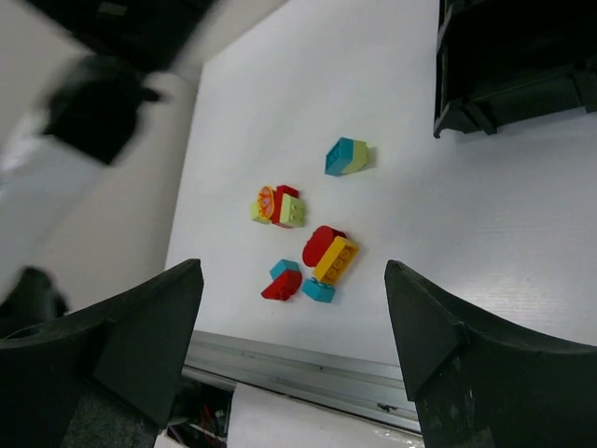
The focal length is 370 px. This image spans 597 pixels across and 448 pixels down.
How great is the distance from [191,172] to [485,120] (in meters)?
0.701

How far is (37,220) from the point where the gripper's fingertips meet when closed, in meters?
0.262

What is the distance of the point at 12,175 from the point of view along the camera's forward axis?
0.269 meters

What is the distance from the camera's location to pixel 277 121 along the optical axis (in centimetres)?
69.3

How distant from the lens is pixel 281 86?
716 millimetres

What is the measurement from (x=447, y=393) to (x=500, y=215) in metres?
0.340

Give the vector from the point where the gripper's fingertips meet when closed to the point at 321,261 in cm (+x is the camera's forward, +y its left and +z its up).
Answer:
(33.9, -2.5, -3.5)

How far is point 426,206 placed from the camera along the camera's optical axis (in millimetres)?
437

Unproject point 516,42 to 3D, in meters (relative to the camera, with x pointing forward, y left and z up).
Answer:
(0.407, -0.236, 0.201)

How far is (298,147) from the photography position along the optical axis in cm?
63.1

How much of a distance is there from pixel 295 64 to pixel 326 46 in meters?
0.077

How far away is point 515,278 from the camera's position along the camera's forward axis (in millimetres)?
353

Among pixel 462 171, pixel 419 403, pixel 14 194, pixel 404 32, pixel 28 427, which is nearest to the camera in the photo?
pixel 28 427

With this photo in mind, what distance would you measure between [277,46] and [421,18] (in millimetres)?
342

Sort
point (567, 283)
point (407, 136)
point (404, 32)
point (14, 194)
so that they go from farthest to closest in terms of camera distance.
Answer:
1. point (404, 32)
2. point (407, 136)
3. point (567, 283)
4. point (14, 194)

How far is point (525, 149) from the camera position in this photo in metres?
0.374

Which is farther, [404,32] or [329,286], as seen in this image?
[404,32]

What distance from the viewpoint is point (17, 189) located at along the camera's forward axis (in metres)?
0.275

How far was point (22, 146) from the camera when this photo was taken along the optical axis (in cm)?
27.5

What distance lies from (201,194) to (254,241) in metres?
0.247

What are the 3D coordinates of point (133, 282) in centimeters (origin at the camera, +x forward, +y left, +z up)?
(87.1, 41.3, -14.6)

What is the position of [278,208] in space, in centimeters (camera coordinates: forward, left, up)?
(57.9, 4.5, 2.0)

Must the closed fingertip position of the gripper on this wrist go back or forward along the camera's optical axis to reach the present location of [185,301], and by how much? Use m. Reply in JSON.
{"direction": "back", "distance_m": 0.020}

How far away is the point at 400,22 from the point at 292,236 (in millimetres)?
360

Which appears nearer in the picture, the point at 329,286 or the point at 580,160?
the point at 580,160

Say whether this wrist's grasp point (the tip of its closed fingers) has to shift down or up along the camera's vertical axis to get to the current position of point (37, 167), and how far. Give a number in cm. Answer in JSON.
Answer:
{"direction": "up", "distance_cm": 6.0}

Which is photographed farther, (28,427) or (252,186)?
(252,186)
